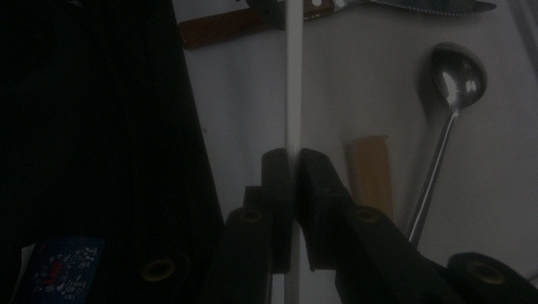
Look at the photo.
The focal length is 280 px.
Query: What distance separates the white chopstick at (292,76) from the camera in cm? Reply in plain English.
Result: That's 9 cm.
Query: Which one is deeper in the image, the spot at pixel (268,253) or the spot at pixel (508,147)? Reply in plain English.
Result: That's the spot at pixel (508,147).
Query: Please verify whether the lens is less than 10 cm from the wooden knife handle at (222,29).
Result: Nope
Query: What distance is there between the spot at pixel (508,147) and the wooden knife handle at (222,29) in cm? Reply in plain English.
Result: The distance is about 19 cm.
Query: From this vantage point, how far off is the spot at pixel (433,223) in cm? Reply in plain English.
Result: Close to 17 cm.
